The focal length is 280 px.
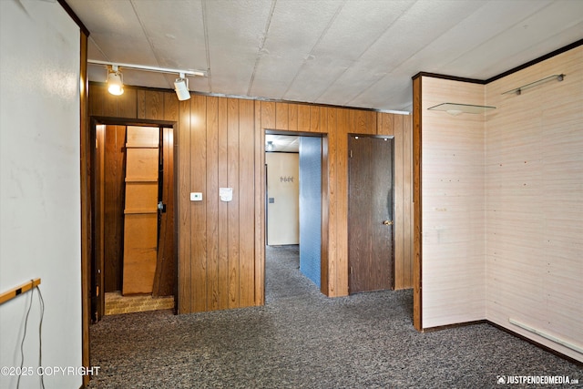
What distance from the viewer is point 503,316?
271cm

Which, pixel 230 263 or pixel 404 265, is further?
pixel 404 265

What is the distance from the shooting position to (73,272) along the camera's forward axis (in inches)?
68.9

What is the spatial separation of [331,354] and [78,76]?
278 centimetres

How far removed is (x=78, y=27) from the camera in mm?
1844

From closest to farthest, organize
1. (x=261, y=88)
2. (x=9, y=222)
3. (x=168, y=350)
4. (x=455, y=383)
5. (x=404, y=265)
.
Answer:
1. (x=9, y=222)
2. (x=455, y=383)
3. (x=168, y=350)
4. (x=261, y=88)
5. (x=404, y=265)

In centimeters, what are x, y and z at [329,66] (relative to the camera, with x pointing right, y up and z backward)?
(35, 118, -253)

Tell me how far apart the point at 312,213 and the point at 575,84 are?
3.00 m

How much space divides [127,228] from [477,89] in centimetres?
445

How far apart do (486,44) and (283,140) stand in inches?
156

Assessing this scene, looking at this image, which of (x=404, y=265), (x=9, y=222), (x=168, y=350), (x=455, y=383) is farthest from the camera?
(x=404, y=265)

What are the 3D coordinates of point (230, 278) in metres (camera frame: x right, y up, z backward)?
(-0.71, -0.99, -3.26)

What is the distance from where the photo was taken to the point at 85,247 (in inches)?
75.1

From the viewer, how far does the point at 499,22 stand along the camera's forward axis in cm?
186

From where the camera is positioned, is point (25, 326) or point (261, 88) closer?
point (25, 326)

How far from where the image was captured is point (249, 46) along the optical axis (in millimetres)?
2191

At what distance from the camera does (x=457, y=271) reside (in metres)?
2.78

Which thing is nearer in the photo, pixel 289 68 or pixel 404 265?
pixel 289 68

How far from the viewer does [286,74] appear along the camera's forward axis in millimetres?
2701

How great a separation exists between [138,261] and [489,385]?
3.85m

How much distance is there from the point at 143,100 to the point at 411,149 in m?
3.48

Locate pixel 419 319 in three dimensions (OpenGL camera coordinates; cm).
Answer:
(124, -121, -268)

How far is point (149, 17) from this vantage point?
1.82 metres
